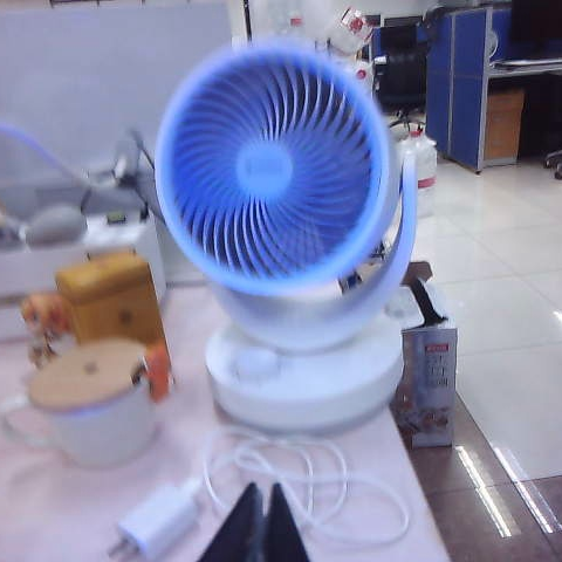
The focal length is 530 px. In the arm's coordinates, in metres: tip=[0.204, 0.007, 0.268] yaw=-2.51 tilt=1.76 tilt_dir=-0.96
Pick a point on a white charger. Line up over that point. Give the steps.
White charger: at (156, 520)
Spot straight below the gripper: below the image
Gap right in the image ≈ -0.130 m
Gap up in the image ≈ 0.225 m
Image right, in the arm's axes = (cos(yaw), sin(yaw)) = (cos(-2.51), sin(-2.51)) = (-0.807, -0.590)
Image up, in the arm's axes = (-sin(yaw), cos(yaw)) = (0.590, -0.807)
Move = gap right × image right + gap up × image up = -0.130 × (-0.807, -0.590) + 0.225 × (0.590, -0.807) = (0.238, -0.105) m
New position = tip + move = (0.204, 0.007) + (0.238, -0.105) = (0.442, -0.098) m
Distance to move = √(0.238² + (-0.105)²) = 0.260 m
Lined up before the move (within 0.02 m)? 0.260 ≥ 0.02, so no
